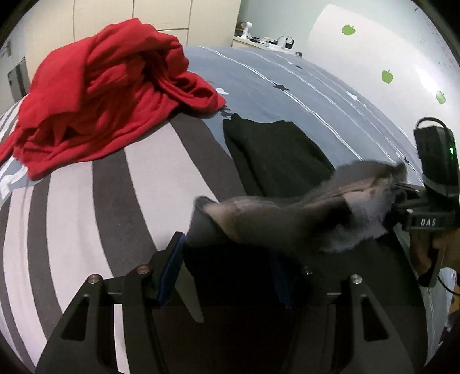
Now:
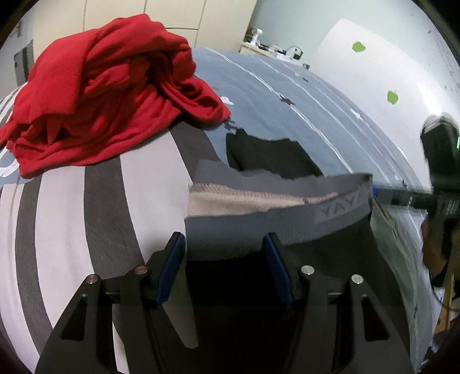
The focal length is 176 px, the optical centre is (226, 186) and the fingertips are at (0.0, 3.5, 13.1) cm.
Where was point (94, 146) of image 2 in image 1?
[99, 141]
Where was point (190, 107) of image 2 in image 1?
[186, 98]
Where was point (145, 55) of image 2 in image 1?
[140, 55]
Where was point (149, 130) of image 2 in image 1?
[149, 122]
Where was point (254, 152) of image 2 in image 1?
[251, 135]
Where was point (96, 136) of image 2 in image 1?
[100, 132]
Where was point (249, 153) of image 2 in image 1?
[246, 136]
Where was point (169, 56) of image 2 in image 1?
[163, 54]
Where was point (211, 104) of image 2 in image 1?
[206, 94]
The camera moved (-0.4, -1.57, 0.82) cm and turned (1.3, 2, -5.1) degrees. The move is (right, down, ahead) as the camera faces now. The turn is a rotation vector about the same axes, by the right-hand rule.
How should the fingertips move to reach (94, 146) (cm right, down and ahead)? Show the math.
In image 1: (99, 141)
Lens distortion: too large to triangulate
Depth by eye ≈ 13.0 cm
Right of the camera ≈ -12.6 cm
Down from the camera ≈ -3.8 cm
From the fingertips = (right, down, depth) - fingertips = (-12.6, -3.8, 13.0) - (0.0, 3.5, 13.1) = (-12.6, -7.3, -0.1) cm
Would the fingertips close on that exact spot? no
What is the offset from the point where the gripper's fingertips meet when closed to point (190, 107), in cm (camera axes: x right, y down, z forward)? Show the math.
In image 1: (186, 98)
Lens distortion: too large to triangulate
Depth by eye ≈ 19.0 cm
Right of the camera ≈ -4.2 cm
Down from the camera ≈ -9.3 cm
From the fingertips = (right, down, depth) - fingertips = (-4.2, -9.3, 19.0) - (0.0, 3.5, 13.1) = (-4.2, -12.8, 5.9) cm
Would the fingertips close on that exact spot? no
